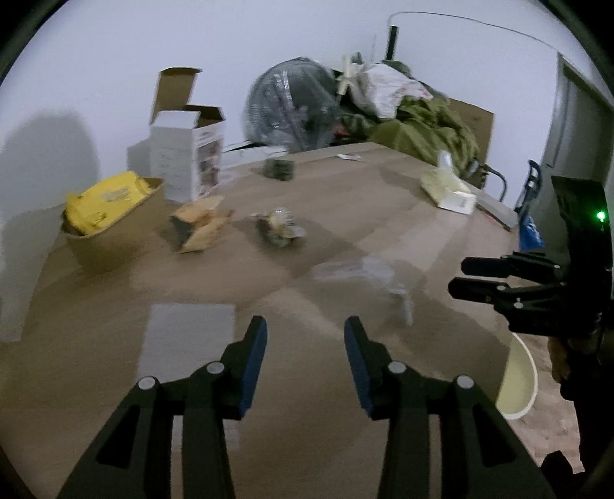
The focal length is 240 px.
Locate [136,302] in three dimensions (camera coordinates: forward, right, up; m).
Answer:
(0.189, -0.167, -0.043)

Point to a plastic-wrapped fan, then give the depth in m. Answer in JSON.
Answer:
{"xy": [291, 104], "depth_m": 0.672}

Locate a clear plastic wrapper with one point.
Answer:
(368, 276)

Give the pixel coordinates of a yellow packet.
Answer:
(103, 200)

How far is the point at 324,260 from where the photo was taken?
267 mm

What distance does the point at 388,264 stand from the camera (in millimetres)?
273

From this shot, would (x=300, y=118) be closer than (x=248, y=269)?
No

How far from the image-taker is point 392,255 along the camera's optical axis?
0.29 meters

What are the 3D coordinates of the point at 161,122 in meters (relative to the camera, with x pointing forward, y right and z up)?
(0.254, -0.208, 0.202)

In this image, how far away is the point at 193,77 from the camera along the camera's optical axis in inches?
10.45

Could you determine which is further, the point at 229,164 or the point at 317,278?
the point at 229,164

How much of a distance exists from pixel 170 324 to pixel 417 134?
3.072 feet

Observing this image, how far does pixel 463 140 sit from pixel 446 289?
81.6cm

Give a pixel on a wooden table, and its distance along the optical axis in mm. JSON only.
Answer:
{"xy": [345, 384], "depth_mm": 160}

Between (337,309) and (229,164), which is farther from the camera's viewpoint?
(229,164)

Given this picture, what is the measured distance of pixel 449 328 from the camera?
0.674ft

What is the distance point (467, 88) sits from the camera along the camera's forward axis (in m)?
1.18

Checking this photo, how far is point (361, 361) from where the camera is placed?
0.08 meters

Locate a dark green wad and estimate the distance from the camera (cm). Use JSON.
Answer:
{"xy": [280, 169], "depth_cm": 42.5}

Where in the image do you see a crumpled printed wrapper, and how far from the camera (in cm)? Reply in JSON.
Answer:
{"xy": [282, 225], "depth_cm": 27.2}

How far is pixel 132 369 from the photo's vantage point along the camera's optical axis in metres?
0.14

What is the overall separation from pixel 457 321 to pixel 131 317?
33.6cm

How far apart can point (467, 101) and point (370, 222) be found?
1978 mm
